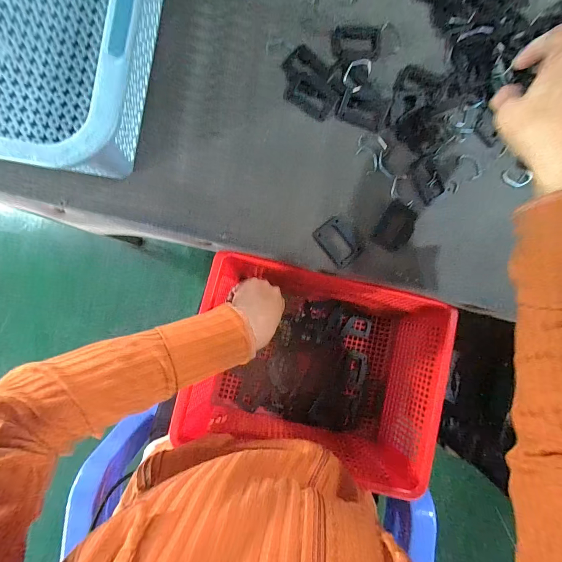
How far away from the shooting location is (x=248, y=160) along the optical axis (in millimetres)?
333

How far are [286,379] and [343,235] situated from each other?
22.9cm

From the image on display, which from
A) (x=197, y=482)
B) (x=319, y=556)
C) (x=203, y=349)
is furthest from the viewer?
(x=203, y=349)

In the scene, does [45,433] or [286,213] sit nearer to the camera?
[45,433]

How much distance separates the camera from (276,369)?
1.444ft

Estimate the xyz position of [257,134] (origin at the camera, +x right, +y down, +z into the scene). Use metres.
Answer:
(-0.025, -0.161, 0.334)

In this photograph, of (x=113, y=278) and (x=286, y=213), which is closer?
(x=286, y=213)

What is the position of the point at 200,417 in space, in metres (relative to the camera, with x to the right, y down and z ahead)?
(-0.104, 0.176, 0.393)

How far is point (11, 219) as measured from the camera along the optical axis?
0.98 meters

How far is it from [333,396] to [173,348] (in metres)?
0.27

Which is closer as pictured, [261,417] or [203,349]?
[203,349]

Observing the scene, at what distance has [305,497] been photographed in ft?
0.68

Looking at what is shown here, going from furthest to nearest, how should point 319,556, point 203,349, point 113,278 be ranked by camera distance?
point 113,278
point 203,349
point 319,556

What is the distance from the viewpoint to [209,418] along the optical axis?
0.40 meters

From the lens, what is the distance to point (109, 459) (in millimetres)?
420

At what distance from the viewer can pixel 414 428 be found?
37.9 centimetres

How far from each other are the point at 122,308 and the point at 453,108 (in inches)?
37.66

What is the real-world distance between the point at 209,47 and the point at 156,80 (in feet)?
0.23

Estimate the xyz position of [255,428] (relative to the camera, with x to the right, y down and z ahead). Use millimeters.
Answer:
(-33, 192, 395)

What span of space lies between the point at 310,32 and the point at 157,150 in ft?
0.71

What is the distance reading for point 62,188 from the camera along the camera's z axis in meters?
0.33

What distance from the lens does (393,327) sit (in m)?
0.46

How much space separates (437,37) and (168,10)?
304 mm
